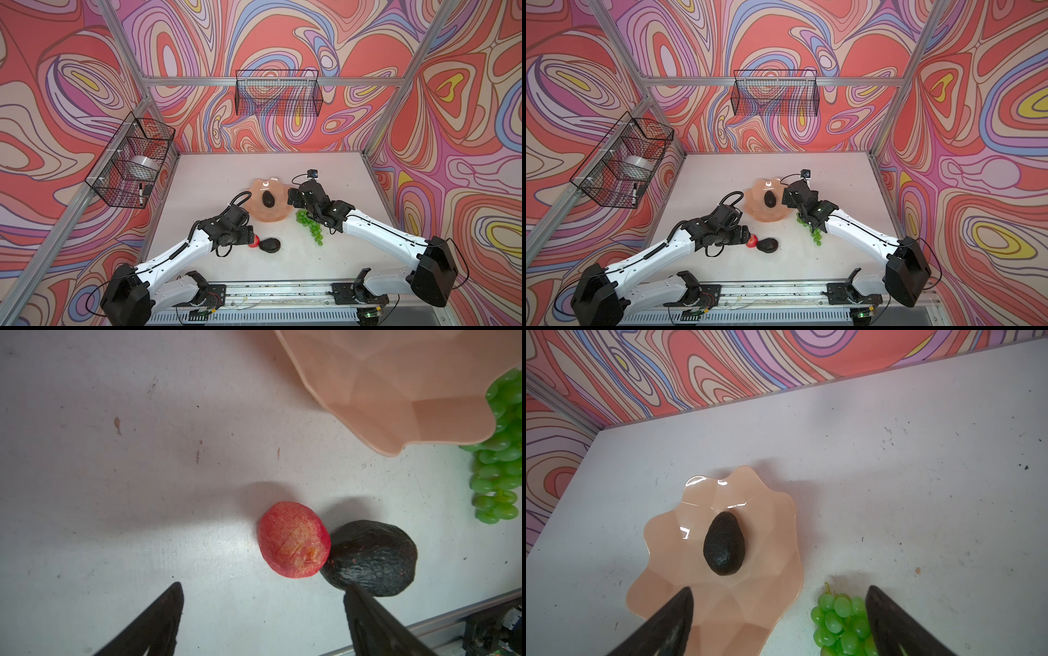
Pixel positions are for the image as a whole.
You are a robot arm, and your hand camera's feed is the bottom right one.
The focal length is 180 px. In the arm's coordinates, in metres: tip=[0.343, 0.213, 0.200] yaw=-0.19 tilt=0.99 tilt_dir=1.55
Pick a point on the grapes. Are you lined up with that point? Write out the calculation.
Grapes: at (838, 620)
Where the gripper would land if lowered vertically: (810, 598)
Gap right in the image ~ 0.032 m
Gap up in the image ~ -0.021 m
Image right, in the arm's axes = (cos(yaw), sin(yaw)) = (cos(-0.19), sin(-0.19)) = (0.982, -0.189)
Image up, in the arm's axes = (-sin(yaw), cos(yaw)) = (0.189, 0.982)
Move = gap right * image right + gap up * image up = 0.032 * (0.982, -0.189) + (-0.021) * (0.189, 0.982) = (0.027, -0.027) m
Target = tip + move = (0.343, 0.213) + (0.027, -0.027) = (0.370, 0.186) m
Length of the move = sqrt(0.027**2 + (-0.027)**2) = 0.038 m
Lined up (within 0.02 m)? 0.038 >= 0.02, so no
